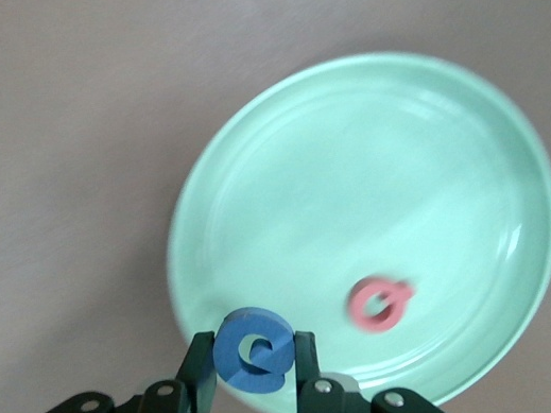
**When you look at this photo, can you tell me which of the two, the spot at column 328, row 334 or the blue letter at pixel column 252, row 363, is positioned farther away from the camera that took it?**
the spot at column 328, row 334

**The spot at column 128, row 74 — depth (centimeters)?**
approx. 19.6 cm

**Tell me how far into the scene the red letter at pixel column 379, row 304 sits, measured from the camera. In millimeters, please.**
approx. 234 mm

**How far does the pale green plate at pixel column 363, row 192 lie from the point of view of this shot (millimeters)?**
approx. 220 mm

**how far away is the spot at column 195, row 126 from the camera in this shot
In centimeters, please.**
approx. 20.5 cm

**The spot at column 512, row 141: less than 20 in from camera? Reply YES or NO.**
YES

